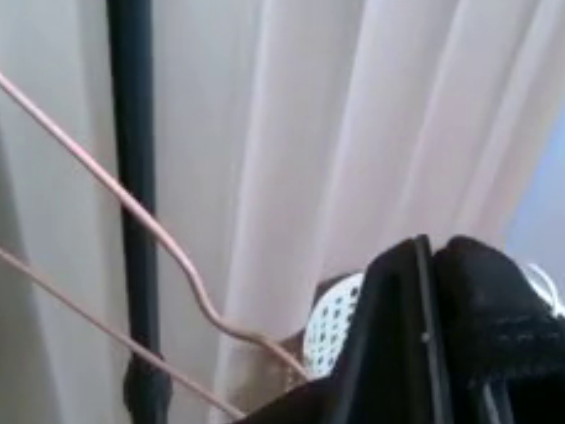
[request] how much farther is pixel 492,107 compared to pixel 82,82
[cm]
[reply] ~50.5 cm
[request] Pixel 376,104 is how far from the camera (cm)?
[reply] ~100.3 cm
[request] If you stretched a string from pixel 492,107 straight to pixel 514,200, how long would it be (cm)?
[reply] ~36.9 cm
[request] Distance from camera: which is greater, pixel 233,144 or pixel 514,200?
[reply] Pixel 514,200
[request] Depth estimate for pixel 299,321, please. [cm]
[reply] ~120.0 cm
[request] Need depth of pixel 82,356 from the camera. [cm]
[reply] ~90.9 cm
